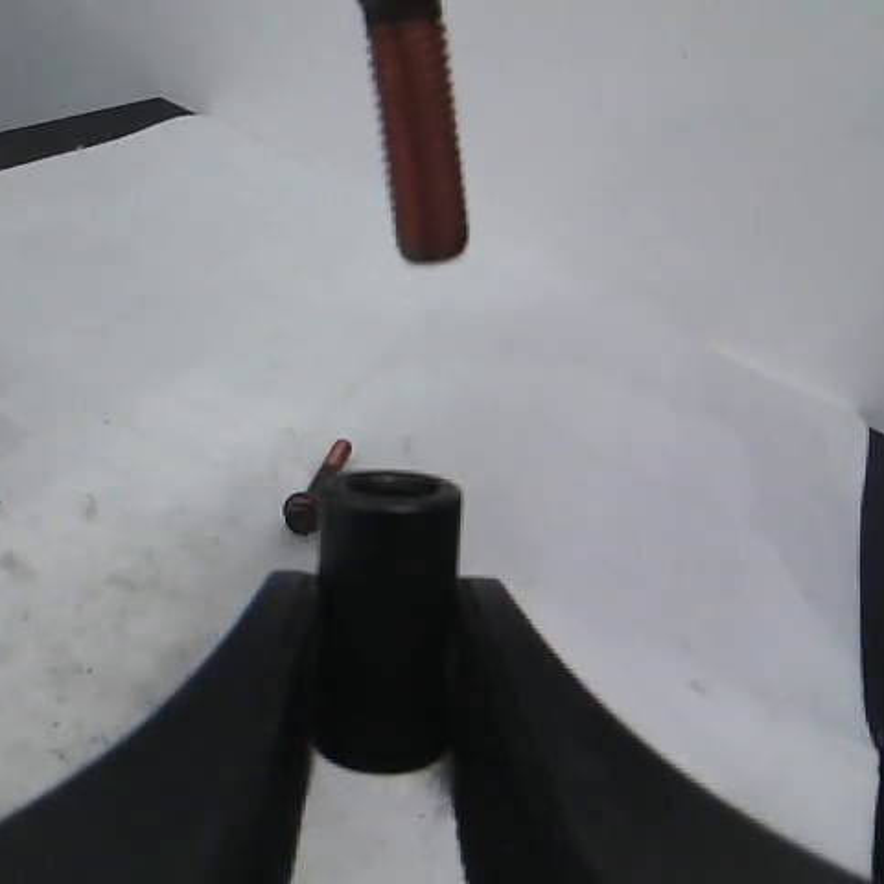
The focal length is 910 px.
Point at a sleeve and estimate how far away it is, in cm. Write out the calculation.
Position in the image: (387, 553)
Endpoints: (380, 774), (391, 470)
Size in pixels = √((391 - 380)² + (774 - 470)²) = 304 px
Physical size ≈ 3.8 cm
Depth = focal length · physical size / size in pixels = 910 · 3.8 / 304 = 11.4 cm
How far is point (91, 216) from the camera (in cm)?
59.7
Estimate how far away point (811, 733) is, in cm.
38.6
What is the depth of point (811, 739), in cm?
38.3
